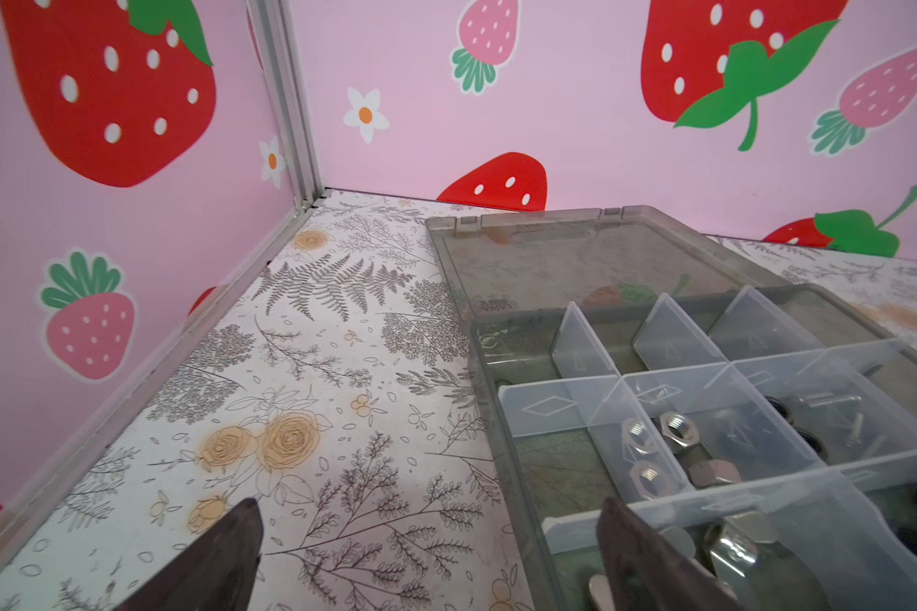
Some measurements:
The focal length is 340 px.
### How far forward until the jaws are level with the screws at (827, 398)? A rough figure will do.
5 inches.

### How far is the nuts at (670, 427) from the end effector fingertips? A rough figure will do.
8 inches.

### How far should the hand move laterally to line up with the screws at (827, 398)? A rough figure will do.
Right by 10 inches.

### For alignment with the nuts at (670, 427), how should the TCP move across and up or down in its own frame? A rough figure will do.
Right by 6 inches, down by 3 inches.

